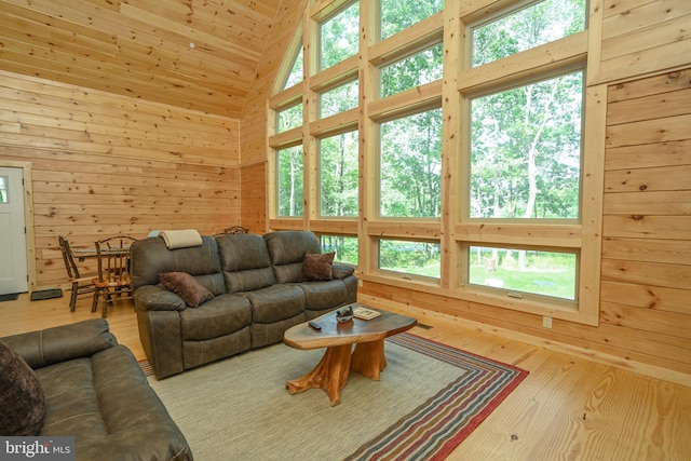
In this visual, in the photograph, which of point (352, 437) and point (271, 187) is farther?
point (271, 187)

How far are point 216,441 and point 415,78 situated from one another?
406 cm

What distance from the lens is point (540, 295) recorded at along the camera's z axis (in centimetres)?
307

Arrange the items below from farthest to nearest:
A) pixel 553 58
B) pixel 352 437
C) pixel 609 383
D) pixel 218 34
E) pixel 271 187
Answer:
pixel 271 187 > pixel 218 34 > pixel 553 58 > pixel 609 383 > pixel 352 437

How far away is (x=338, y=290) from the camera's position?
3.42 meters

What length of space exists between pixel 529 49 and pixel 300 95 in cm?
358

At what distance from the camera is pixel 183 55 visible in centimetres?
525

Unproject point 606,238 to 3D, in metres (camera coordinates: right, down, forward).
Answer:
(2.07, 0.06, 2.55)

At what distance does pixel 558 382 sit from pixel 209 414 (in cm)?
239

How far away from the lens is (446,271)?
11.7ft

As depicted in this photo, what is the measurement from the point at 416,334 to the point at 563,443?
1584 millimetres

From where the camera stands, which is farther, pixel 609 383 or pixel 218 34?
pixel 218 34

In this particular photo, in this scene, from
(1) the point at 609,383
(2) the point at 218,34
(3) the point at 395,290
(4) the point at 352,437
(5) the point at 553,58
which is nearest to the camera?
(4) the point at 352,437

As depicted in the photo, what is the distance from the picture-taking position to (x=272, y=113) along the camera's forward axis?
6.21 metres

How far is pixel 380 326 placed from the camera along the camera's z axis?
2.22m

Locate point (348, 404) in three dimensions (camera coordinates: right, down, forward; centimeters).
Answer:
(2, 112, 207)

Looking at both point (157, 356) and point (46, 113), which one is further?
point (46, 113)

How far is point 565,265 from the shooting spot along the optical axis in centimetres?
290

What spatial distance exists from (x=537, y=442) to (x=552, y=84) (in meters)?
2.88

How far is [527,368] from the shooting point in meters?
2.52

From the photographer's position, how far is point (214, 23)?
5.03 m

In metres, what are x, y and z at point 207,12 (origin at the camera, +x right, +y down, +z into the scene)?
(-2.08, -3.29, 4.86)

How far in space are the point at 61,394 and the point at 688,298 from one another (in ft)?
12.1
